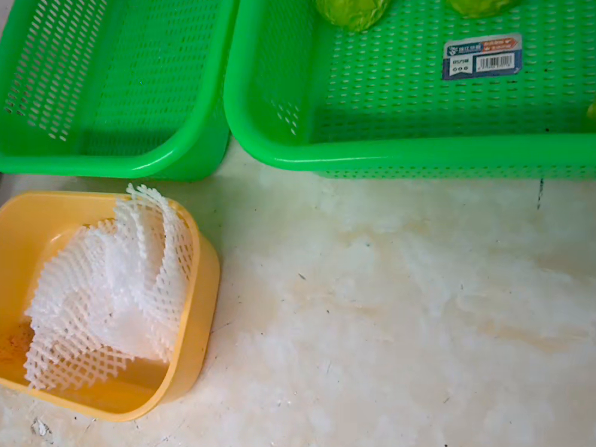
Could you figure out which of the spot at pixel (106,440) and the spot at pixel (456,426) is farther away?
A) the spot at pixel (106,440)
B) the spot at pixel (456,426)
Answer:
A) the spot at pixel (106,440)
how far away is the spot at pixel (277,112) from the camera in this shot
A) 328 mm
B) 1360 mm
C) 161 mm
D) 668 mm
Answer:
A) 328 mm
Measure how much further back the spot at pixel (52,194) is relative to the spot at pixel (353,401).
A) 43 mm
B) 61 mm
Answer:
B) 61 mm
Estimate the distance that separates the spot at pixel (456,426) and the spot at pixel (232,404).
A) 93 mm
B) 496 mm
C) 284 mm
D) 162 mm
Answer:
D) 162 mm
How far are the spot at pixel (106,440) and the spot at pixel (586,280) from each other?
A) 1523 mm
B) 388 mm
C) 769 mm
Answer:
B) 388 mm
Compute the depth of the spot at pixel (586,280) in camera coordinates.
A) 44 mm
B) 82 mm
C) 288 mm
D) 154 mm
Answer:
C) 288 mm
How far back from the lens is the spot at pixel (232,404)?
A) 313 mm
B) 129 mm
C) 487 mm
D) 201 mm
Answer:
A) 313 mm
